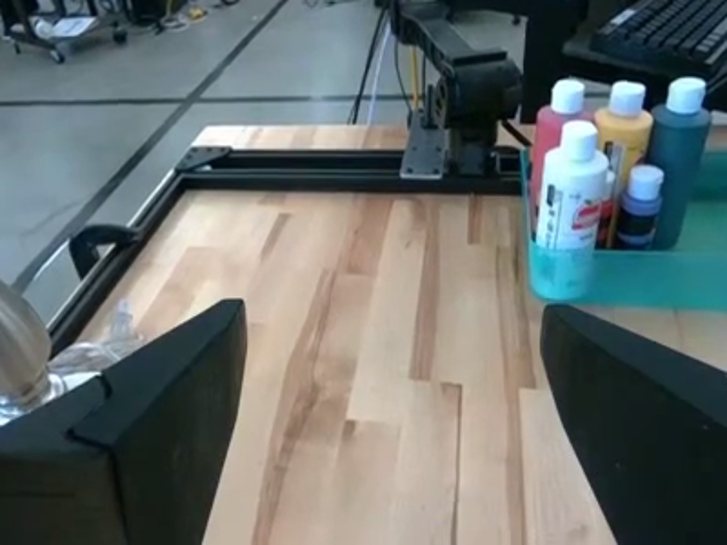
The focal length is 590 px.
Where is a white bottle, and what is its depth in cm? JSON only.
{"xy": [573, 198], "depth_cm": 47.0}
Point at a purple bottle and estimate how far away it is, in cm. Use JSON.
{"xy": [640, 202], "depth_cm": 51.7}
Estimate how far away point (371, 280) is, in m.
0.585
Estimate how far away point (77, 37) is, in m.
3.934
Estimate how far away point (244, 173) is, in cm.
75.1
